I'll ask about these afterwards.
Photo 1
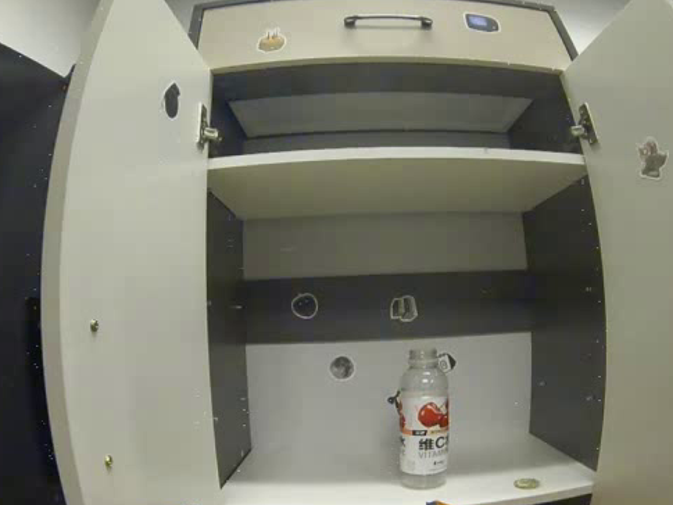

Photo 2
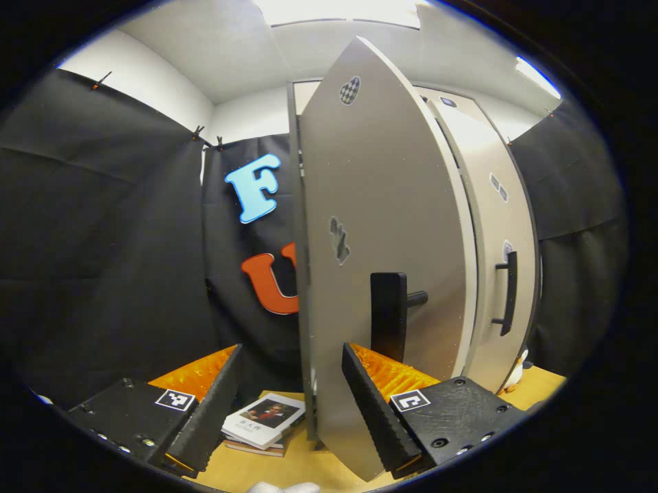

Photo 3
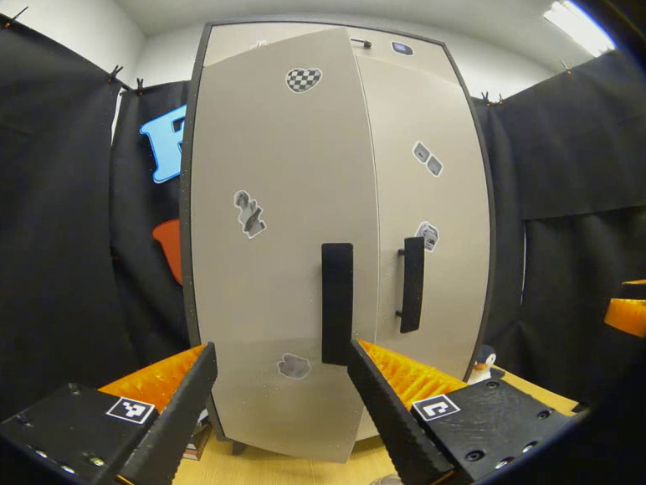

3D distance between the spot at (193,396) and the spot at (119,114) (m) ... 1.22
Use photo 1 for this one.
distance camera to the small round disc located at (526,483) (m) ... 0.48
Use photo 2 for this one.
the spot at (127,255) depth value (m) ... 0.48
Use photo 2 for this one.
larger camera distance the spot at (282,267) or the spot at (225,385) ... spot at (282,267)
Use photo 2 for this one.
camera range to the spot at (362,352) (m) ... 0.13
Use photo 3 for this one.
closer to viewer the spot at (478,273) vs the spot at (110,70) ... spot at (478,273)
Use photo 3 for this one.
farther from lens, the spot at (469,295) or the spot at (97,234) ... spot at (97,234)
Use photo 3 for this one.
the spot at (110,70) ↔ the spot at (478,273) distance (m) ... 1.39
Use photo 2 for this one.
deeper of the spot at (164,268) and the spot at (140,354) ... spot at (164,268)
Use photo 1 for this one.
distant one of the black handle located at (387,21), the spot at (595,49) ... black handle located at (387,21)
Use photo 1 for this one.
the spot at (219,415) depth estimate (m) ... 0.53
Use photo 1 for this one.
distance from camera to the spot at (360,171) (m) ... 0.54
